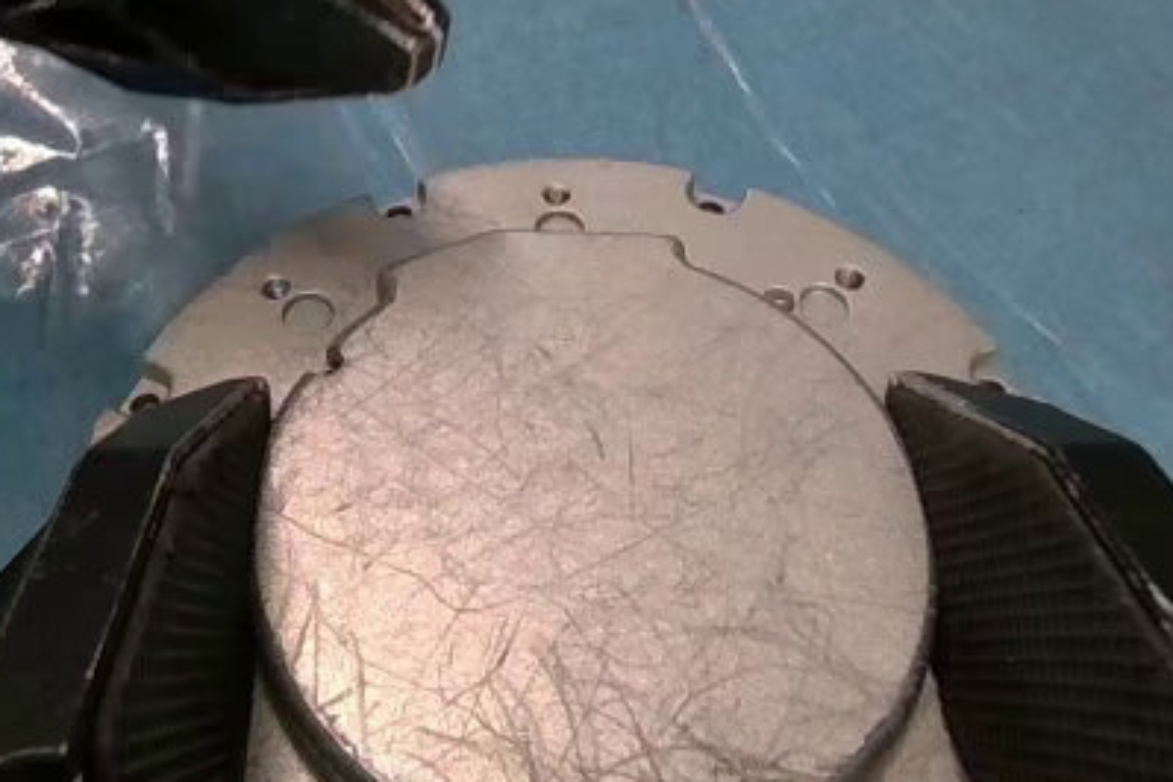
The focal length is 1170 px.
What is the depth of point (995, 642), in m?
0.081
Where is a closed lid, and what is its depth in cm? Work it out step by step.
Pixel: (589, 536)
Edge pixels: (345, 363), (830, 777)
Apparent size = √((830 − 345)² + (777 − 363)²) = 638 px
True size ≈ 5.0 cm
Depth = focal length × true size / apparent size = 1170 × 5.0 / 638 = 9.2 cm
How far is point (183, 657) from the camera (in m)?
0.074
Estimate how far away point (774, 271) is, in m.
0.113
